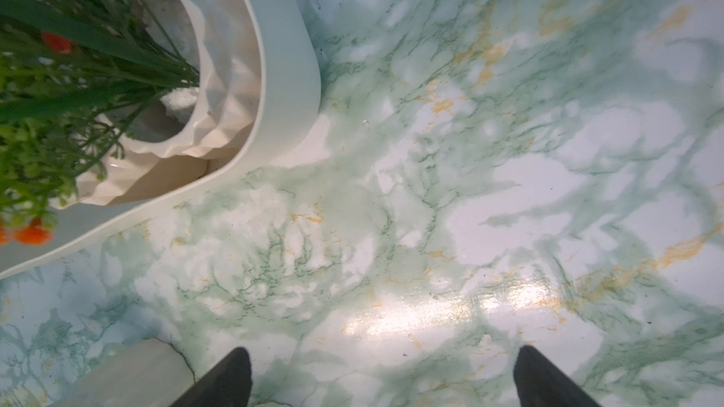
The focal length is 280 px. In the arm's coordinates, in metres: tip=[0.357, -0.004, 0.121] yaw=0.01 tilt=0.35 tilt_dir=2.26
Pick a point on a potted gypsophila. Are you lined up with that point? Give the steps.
Potted gypsophila: pixel (67, 68)
Spot straight below the gripper: (408, 250)
Error right in the picture ≈ -0.110 m
Error up in the picture ≈ 0.092 m
Picture right, in the arm's axes = (cos(yaw), sin(yaw)) = (cos(0.01), sin(0.01)) = (1.000, 0.010)
Picture up, in the arm's axes = (-sin(yaw), cos(yaw)) = (-0.010, 1.000)
Move = error right × picture right + error up × picture up = -0.110 × (1.000, 0.010) + 0.092 × (-0.010, 1.000) = (-0.111, 0.091) m
Target = tip + move = (0.357, -0.004) + (-0.111, 0.091) = (0.246, 0.087) m
Distance to move = √((-0.111)² + 0.091²) = 0.144 m
Lined up (within 0.02 m)? 0.144 ≥ 0.02, so no
